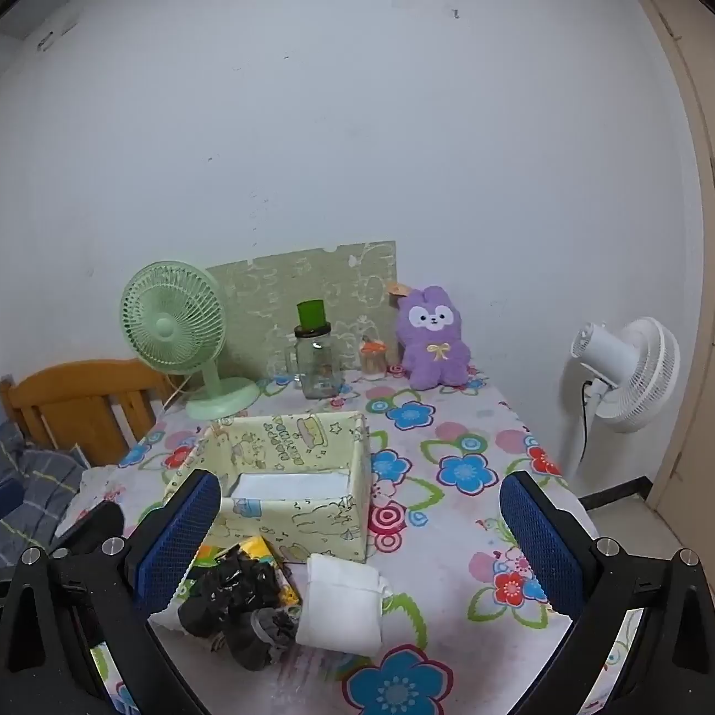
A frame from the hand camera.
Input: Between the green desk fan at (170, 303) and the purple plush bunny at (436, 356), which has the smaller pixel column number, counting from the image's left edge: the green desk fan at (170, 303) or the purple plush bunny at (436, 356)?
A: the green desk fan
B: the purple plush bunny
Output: A
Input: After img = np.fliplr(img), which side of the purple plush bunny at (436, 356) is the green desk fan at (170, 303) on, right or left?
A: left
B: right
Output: B
